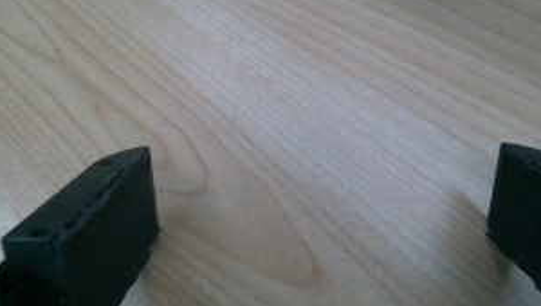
estimated depth of the surface at [222, 116]: 11.4 cm
farther of the surface at [284, 117] and the surface at [22, 6]: the surface at [22, 6]
lens-to-surface at [217, 117] distance: 11.3 cm
